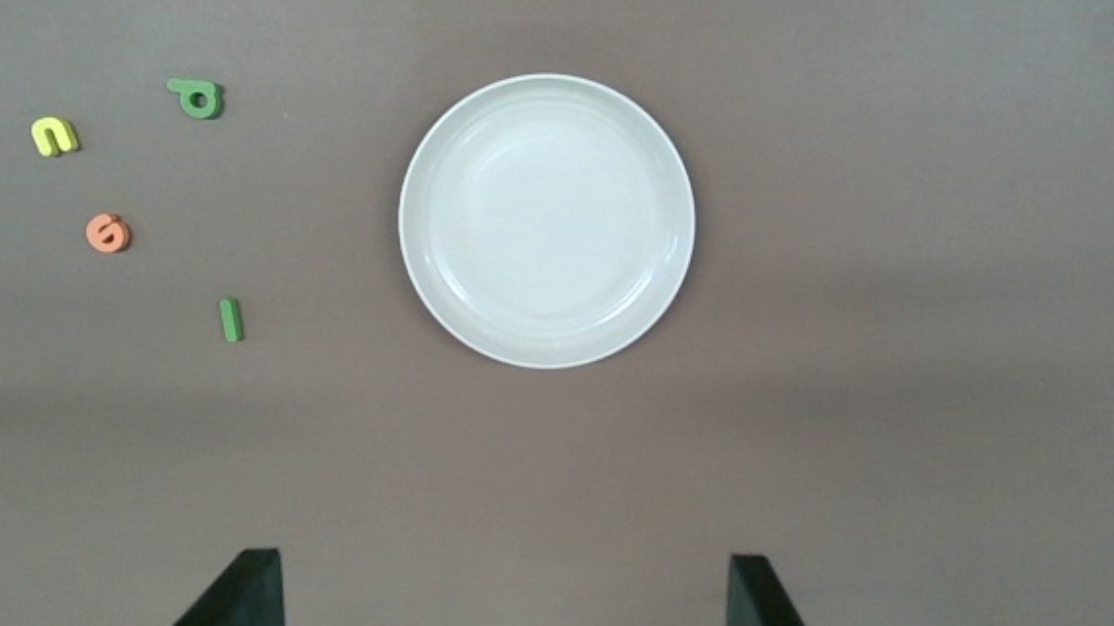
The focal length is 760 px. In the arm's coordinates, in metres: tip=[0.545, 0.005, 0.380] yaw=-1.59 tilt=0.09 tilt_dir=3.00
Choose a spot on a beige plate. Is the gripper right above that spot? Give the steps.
Beige plate: pixel (548, 218)
Spot straight below the gripper: (546, 270)
Gap right in the image ≈ 0.002 m
Gap up in the image ≈ 0.036 m
Image right, in the arm's axes = (cos(yaw), sin(yaw)) = (cos(-1.59), sin(-1.59)) = (-0.019, -1.000)
Image up, in the arm's axes = (-sin(yaw), cos(yaw)) = (1.000, -0.019)
Move = gap right * image right + gap up * image up = 0.002 * (-0.019, -1.000) + 0.036 * (1.000, -0.019) = (0.036, -0.003) m
Target = tip + move = (0.545, 0.005) + (0.036, -0.003) = (0.581, 0.002) m
Length of the move = sqrt(0.036^2 + (-0.003)^2) = 0.036 m
Lined up (within 0.02 m)? 0.036 >= 0.02, so no
